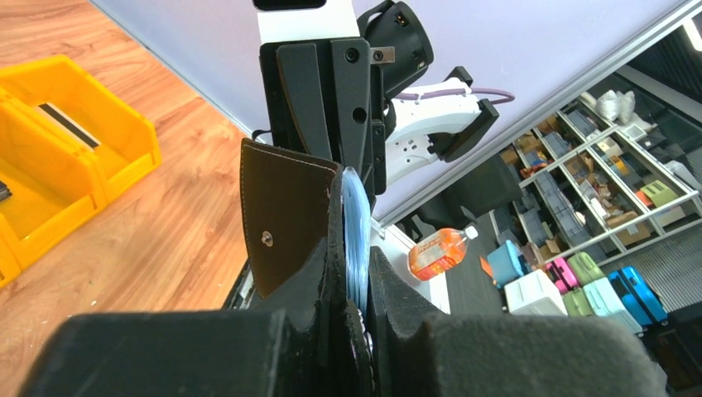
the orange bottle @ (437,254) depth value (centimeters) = 93.4
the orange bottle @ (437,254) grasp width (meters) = 0.099
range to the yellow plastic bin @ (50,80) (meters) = 0.473
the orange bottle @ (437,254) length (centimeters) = 20.4
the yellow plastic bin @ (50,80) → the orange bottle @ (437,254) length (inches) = 32.6
